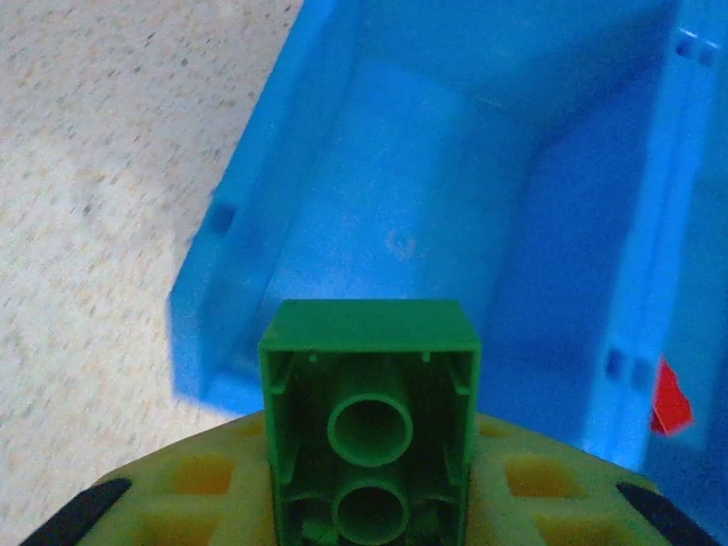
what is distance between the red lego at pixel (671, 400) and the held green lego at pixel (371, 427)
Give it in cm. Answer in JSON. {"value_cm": 22.9}
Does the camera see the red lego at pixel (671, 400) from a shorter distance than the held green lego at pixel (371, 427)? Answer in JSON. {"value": false}
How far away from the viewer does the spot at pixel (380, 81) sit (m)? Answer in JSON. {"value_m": 0.278}
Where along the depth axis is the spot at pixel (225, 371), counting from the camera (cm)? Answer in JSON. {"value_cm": 19.3}
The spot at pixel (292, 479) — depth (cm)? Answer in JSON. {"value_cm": 7.3}
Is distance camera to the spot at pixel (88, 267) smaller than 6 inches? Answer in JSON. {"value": false}
